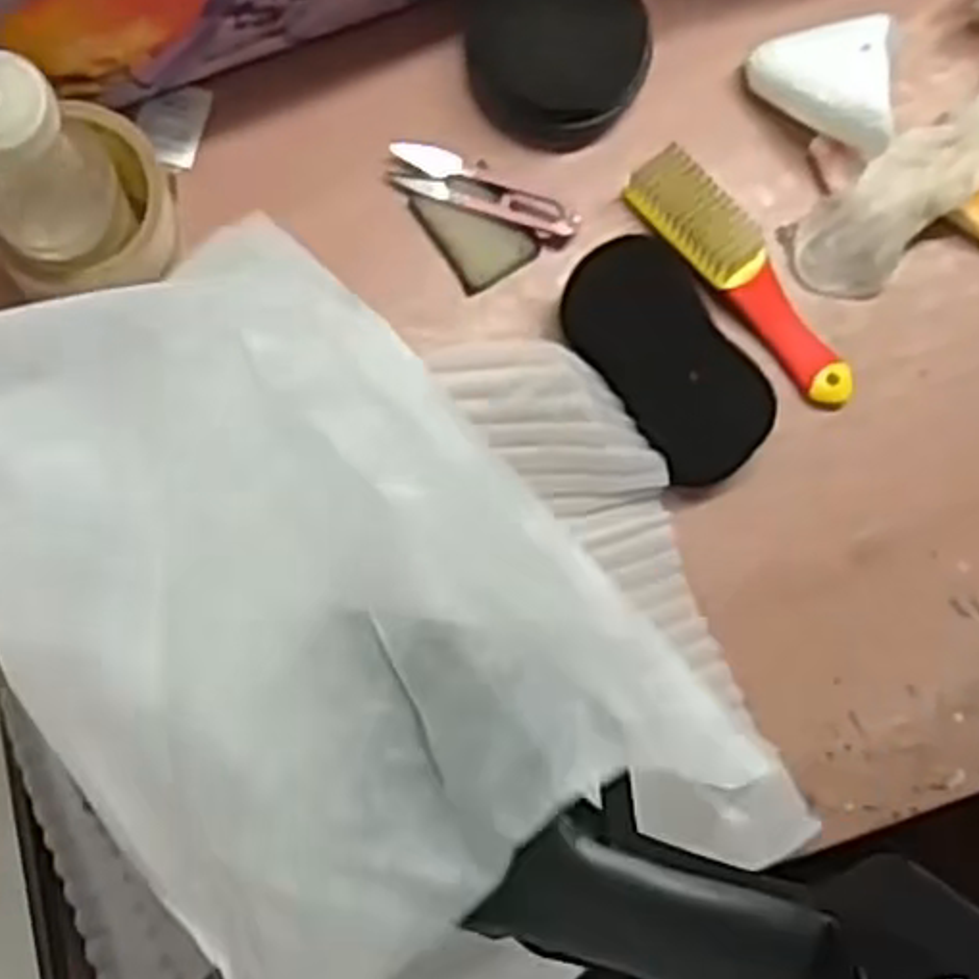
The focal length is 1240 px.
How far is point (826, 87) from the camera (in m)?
0.622
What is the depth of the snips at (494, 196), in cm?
64.9
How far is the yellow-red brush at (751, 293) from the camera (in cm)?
63.4
